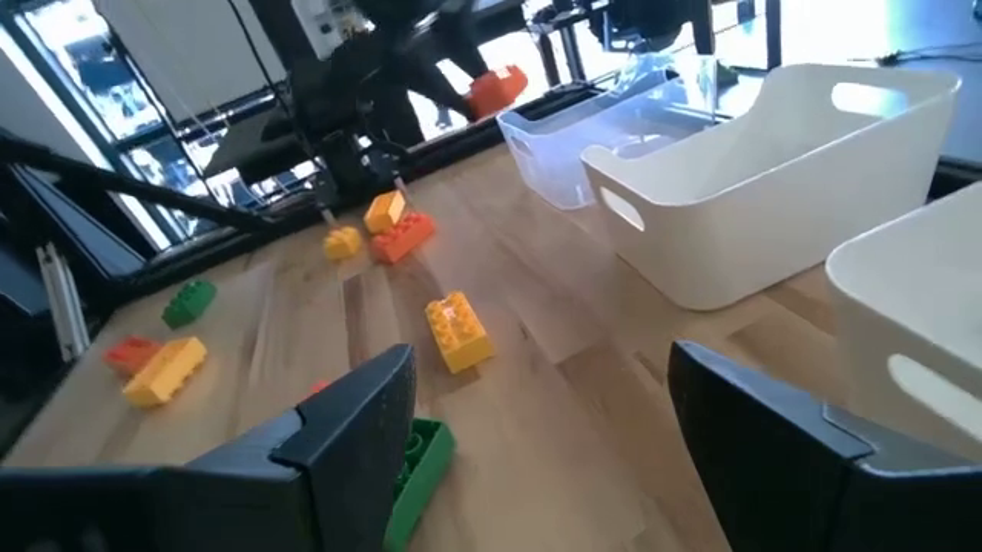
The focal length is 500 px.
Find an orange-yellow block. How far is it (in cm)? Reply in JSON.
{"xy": [454, 324], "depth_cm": 35.2}
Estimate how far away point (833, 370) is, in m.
0.253
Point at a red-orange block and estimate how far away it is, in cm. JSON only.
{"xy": [407, 235], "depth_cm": 52.6}
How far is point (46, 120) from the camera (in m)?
2.533
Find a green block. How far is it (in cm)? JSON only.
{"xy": [192, 299], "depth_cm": 56.4}
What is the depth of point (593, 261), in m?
0.408
